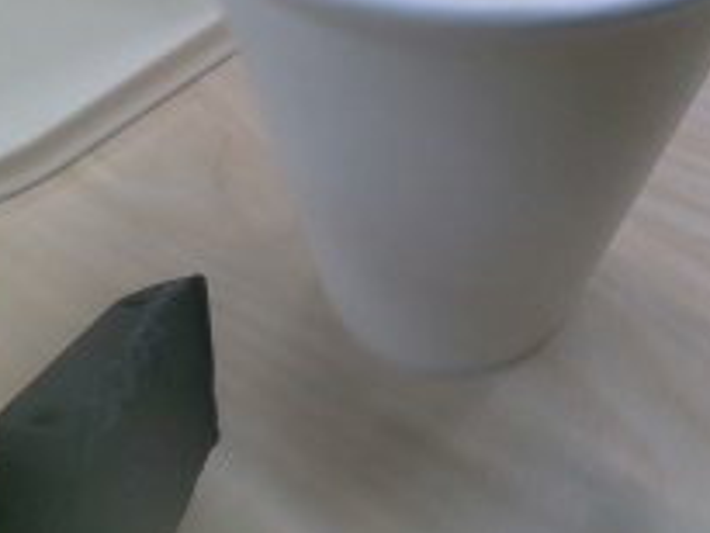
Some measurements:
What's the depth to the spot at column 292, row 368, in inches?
roughly 6 inches
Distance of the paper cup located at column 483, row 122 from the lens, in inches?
roughly 3 inches
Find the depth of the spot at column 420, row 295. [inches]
roughly 5 inches
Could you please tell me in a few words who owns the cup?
Sorry, the photo can't show that.
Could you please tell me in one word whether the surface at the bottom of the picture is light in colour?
Yes
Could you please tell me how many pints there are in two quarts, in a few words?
Four pints.
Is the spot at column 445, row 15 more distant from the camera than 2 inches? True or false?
true
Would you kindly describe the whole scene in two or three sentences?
A plain, pale cup that narrows towards its base stands on a light surface with a wood-like grain. A dark gripper finger reaches in from the lower left, and part of a pale object with a rounded edge is visible in the upper left corner. The picture is rather soft and blurry.
